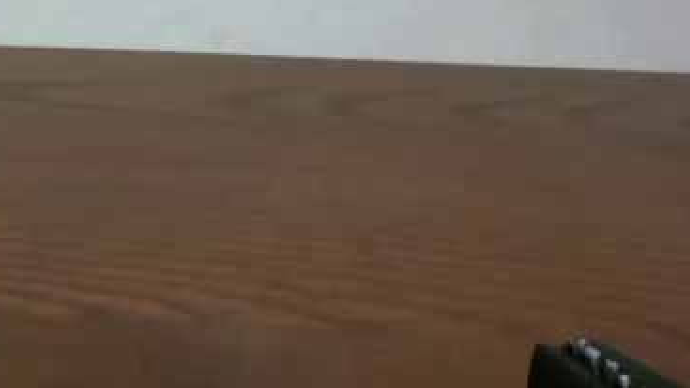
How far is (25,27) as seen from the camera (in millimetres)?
572

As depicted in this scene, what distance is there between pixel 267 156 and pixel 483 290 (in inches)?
7.18

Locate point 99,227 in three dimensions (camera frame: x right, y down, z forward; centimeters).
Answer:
(-15.5, 2.1, 37.5)

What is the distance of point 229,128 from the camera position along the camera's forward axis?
489 millimetres

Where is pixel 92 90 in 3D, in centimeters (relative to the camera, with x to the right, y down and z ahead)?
(-22.5, -9.2, 52.1)

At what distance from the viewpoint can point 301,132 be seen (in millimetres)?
497

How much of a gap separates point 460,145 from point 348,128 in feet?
0.292

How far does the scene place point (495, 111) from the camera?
1.830 feet

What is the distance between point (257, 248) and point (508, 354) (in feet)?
0.491

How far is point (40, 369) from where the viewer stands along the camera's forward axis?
28.5 cm

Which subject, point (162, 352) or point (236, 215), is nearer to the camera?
point (162, 352)

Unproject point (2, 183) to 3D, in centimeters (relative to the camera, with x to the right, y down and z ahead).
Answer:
(-23.6, -0.6, 39.8)

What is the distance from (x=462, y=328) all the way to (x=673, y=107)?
1.229 ft

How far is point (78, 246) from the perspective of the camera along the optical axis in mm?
358

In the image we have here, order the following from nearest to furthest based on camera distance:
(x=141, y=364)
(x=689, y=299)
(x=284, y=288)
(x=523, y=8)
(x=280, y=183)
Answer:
(x=141, y=364), (x=284, y=288), (x=689, y=299), (x=280, y=183), (x=523, y=8)

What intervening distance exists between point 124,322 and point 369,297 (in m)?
0.134

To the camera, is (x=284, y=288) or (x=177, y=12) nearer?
(x=284, y=288)

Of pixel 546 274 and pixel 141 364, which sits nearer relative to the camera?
pixel 141 364

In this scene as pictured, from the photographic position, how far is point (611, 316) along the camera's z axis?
1.199 feet

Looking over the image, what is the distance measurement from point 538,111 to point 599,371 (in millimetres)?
502

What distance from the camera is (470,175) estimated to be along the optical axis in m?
0.469

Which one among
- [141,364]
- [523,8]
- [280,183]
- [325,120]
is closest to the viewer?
[141,364]

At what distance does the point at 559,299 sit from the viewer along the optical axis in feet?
1.219
